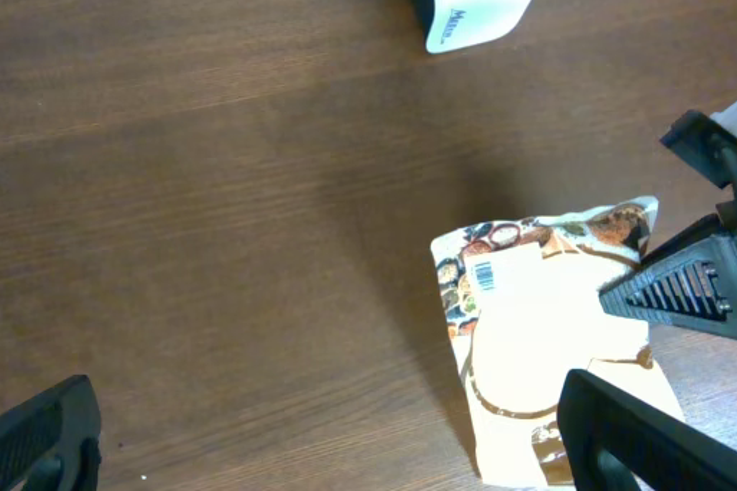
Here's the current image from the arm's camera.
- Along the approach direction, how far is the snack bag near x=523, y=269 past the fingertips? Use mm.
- 207 mm.
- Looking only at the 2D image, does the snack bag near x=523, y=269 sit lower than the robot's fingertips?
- No.
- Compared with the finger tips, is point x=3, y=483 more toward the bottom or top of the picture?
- Bottom.
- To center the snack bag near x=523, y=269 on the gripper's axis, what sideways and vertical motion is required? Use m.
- 0.132 m to the right, 0.091 m down.
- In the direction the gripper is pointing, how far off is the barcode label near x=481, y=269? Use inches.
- 8.2 in.
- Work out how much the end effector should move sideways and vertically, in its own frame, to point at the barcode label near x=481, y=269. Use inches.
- 4.1 in to the right, 3.6 in down.
